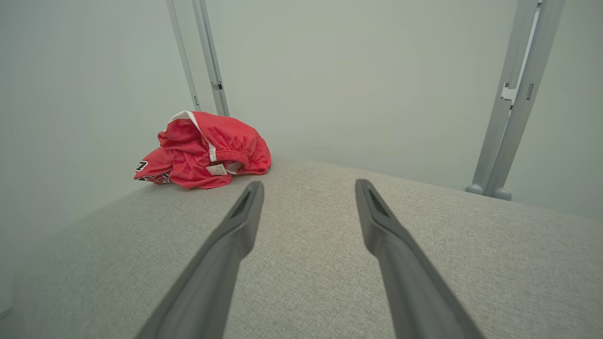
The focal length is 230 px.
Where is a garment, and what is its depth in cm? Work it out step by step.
Location: (212, 146)
Edge pixels: (160, 144), (270, 162)
Size in pixels = √((270 − 160)² + (162 − 144)²) = 111 px
Physical size ≈ 20.7 cm
Distance from the camera = focal length × physical size / size in pixels = 230 × 20.7 / 111 = 42.9 cm
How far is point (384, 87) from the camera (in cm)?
63.6
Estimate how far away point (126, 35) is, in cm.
68.5
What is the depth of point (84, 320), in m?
0.23
